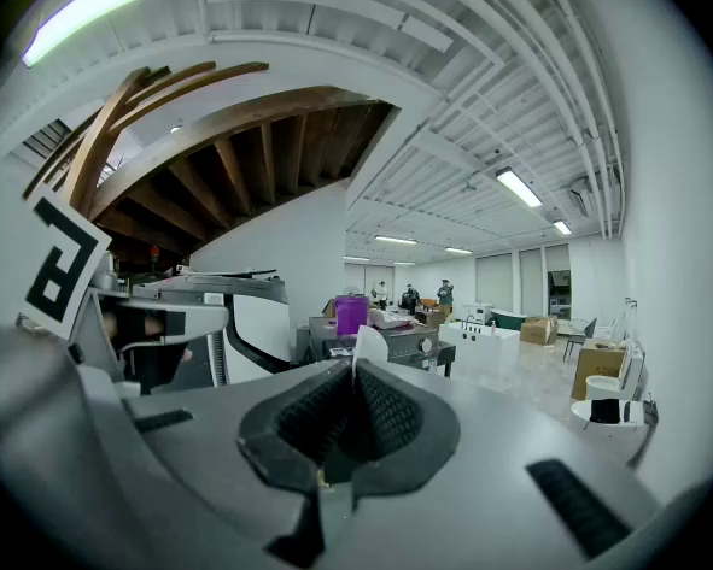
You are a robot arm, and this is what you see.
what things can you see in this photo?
there's a wooden staircase, a purple container, cardboard boxes, a chair, some people in the background, ceiling lights and a black-and-white marker.

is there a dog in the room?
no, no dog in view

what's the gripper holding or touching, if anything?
there's a pale, rounded piece sticking up at the tips of the black textured fingers, but it's not clear if it's being held.

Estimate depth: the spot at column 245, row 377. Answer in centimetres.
~65.2 centimetres

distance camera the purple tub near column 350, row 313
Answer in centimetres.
~80.8 centimetres

